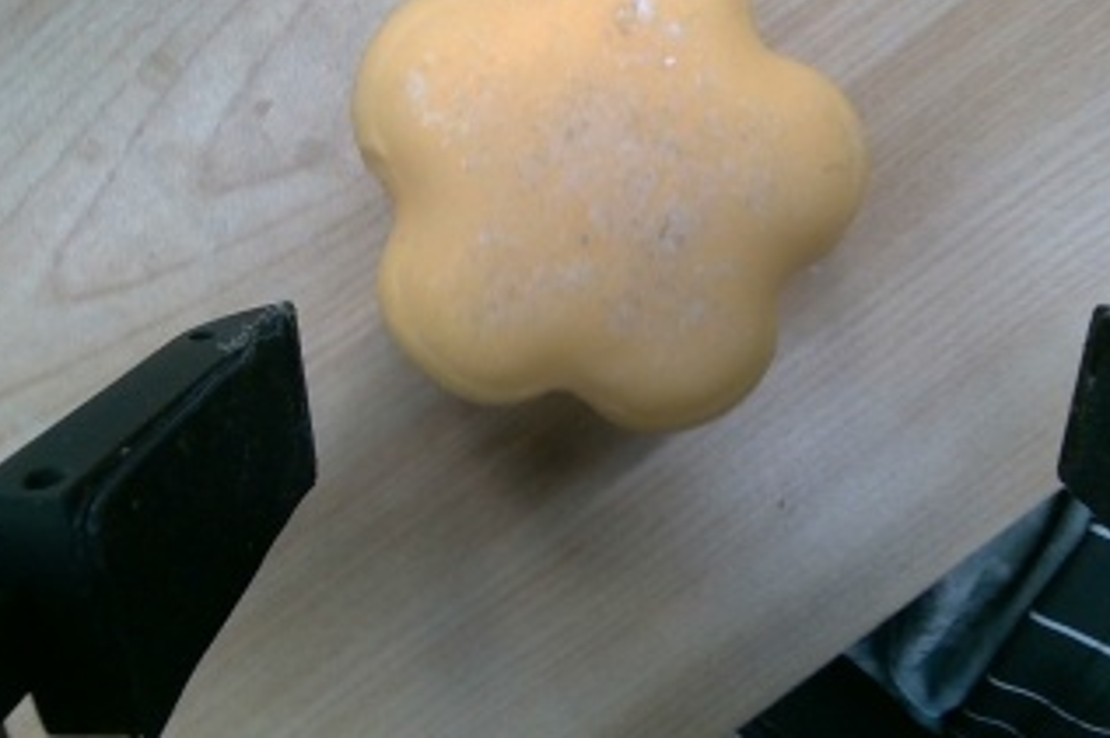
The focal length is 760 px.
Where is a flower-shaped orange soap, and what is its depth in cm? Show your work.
Pixel: (607, 162)
Edges: (379, 291), (835, 84)
Span in pixels = √((835 - 379)² + (291 - 84)²) = 501 px
True span ≈ 6.0 cm
Depth = focal length · true span / span in pixels = 760 · 6.0 / 501 = 9.1 cm
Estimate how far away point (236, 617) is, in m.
0.126
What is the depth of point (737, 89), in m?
0.086
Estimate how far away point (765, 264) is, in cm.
9.0
